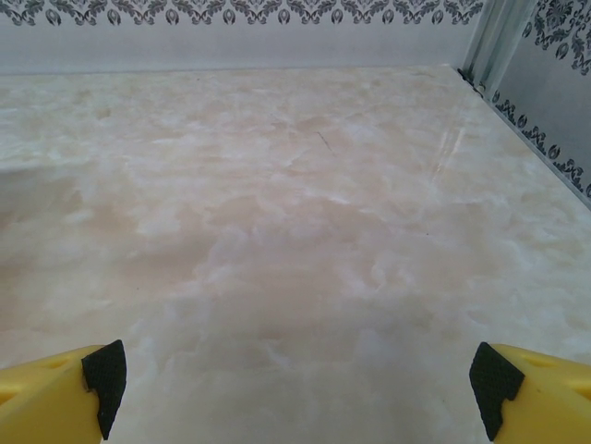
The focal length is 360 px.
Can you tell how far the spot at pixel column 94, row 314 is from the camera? 19.1 centimeters
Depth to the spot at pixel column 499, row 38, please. 42.4 centimeters
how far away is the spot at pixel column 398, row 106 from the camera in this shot 35.5 centimeters
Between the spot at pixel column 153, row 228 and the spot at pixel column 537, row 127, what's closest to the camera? the spot at pixel column 153, row 228
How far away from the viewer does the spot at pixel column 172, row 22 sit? 38.4 centimeters
